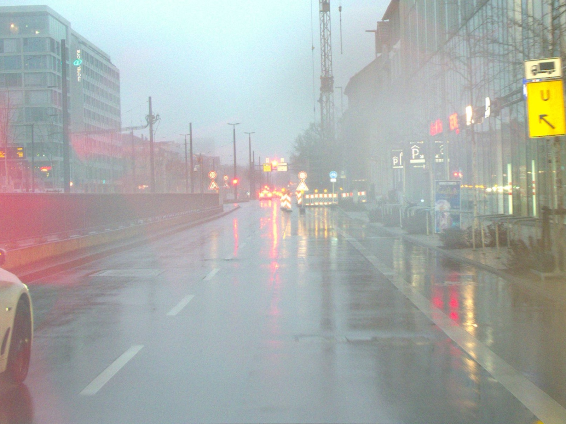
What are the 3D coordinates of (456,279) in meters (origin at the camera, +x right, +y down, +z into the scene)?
(2.81, 1.09, 19.66)

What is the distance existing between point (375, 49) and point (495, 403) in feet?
19.6

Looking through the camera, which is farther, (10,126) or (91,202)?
(10,126)

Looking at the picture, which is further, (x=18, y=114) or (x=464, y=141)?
(x=18, y=114)

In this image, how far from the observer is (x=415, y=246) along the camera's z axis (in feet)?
65.0

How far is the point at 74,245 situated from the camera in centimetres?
2600

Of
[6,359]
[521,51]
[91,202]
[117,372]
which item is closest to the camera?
[6,359]

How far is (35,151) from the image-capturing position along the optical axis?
6079 cm

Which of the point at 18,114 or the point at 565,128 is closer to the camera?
the point at 565,128

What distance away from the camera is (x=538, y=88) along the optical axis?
1940 cm

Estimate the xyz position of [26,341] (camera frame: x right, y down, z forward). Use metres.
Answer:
(-1.93, 0.97, 9.13)

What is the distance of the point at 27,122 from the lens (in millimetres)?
52260

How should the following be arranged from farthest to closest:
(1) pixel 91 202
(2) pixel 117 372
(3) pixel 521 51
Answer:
(1) pixel 91 202 → (3) pixel 521 51 → (2) pixel 117 372

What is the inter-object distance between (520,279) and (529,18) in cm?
417

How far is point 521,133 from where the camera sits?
19.5 m

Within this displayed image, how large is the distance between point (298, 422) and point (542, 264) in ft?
47.3

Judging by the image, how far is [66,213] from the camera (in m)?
26.0

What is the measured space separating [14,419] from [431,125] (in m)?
12.9

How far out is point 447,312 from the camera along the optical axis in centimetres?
1947

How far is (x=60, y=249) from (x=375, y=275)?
7.82 meters

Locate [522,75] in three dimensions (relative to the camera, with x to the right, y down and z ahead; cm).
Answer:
(384, -217, 1941)

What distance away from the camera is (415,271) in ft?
64.5

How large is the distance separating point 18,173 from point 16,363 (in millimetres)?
43673
